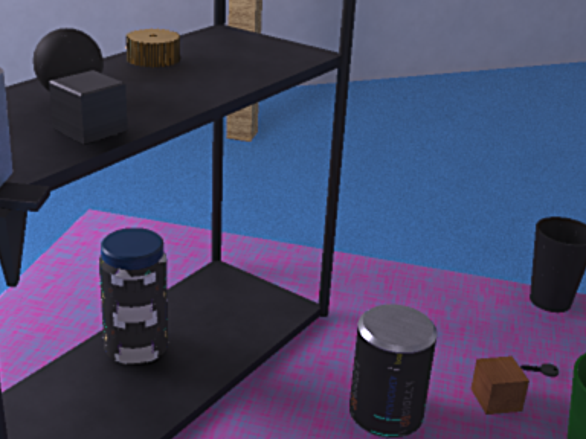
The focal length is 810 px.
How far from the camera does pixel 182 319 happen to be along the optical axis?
3.025ft

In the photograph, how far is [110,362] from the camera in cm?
84.9

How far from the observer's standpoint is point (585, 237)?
99.0cm

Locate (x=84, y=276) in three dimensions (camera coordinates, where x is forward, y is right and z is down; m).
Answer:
(1.009, -0.261, 0.071)

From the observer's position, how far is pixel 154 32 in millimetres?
768

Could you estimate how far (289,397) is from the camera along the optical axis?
837 millimetres

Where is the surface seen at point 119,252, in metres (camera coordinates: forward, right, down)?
(0.790, -0.170, 0.032)

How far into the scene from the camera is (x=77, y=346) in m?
0.868

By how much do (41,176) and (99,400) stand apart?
1.093 feet

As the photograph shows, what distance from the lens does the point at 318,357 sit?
2.940ft

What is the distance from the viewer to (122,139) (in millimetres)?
598

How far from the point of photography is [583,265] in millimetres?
965

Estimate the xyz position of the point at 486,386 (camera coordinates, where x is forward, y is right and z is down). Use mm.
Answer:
(828, 192, 167)
